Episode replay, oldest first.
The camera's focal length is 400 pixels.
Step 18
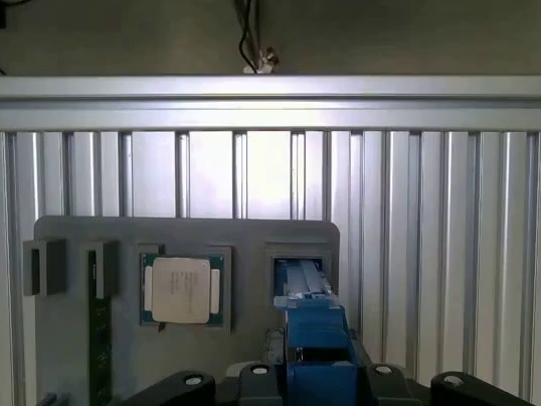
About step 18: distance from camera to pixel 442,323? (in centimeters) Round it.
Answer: About 27 centimetres from the camera.
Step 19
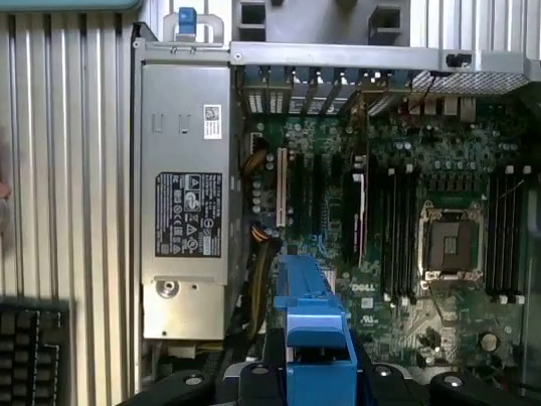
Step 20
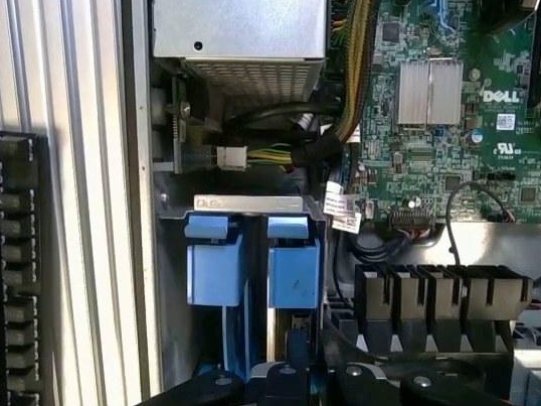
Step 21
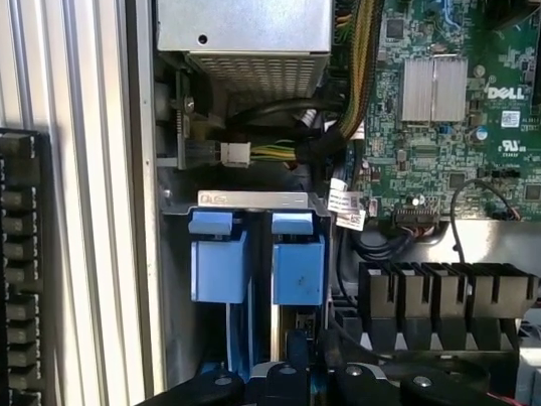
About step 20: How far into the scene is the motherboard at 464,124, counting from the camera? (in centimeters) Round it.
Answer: I'd estimate 29 centimetres.
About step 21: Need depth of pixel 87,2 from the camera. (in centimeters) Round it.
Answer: Its depth is about 31 centimetres.
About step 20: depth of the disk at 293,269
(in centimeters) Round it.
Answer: 16 centimetres.
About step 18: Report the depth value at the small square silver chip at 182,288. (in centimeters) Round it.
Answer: It's about 25 centimetres away.
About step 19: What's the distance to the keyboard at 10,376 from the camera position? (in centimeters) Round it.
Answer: Estimated at 44 centimetres.
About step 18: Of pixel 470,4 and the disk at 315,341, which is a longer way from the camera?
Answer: I think pixel 470,4.
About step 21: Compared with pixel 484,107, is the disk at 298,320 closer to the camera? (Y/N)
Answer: Y
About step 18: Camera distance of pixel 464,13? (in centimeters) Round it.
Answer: Around 108 centimetres.
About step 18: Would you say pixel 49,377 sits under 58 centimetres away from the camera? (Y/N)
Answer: Y
